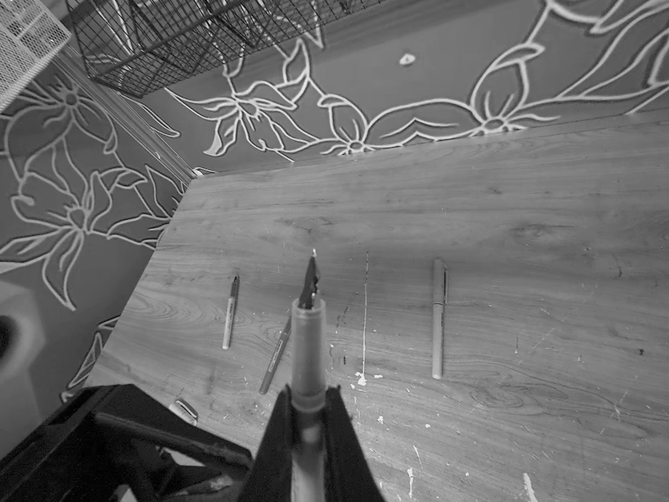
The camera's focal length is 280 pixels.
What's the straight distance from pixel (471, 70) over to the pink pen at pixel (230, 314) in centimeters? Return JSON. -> {"result_cm": 51.2}
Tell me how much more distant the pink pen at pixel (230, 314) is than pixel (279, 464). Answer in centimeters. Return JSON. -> {"result_cm": 41.2}
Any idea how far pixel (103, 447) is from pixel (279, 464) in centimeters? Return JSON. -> {"result_cm": 12.4}
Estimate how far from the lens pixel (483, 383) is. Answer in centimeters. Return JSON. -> {"result_cm": 32.1}
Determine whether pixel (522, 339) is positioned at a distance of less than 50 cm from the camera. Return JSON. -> {"result": true}
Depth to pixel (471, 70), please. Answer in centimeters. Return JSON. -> {"result_cm": 41.2}
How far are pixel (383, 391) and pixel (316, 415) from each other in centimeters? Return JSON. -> {"result_cm": 29.5}
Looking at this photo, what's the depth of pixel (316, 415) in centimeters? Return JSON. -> {"result_cm": 8.3}
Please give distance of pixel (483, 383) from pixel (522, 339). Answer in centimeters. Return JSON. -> {"result_cm": 6.2}
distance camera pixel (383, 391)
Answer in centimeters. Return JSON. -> {"result_cm": 34.9}
